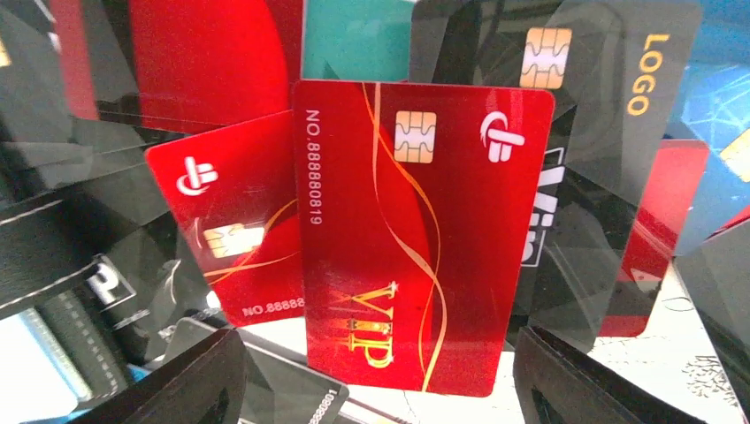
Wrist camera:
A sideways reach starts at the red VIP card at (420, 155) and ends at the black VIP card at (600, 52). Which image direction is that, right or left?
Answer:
Right
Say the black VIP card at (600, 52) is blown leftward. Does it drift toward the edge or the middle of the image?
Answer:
The middle
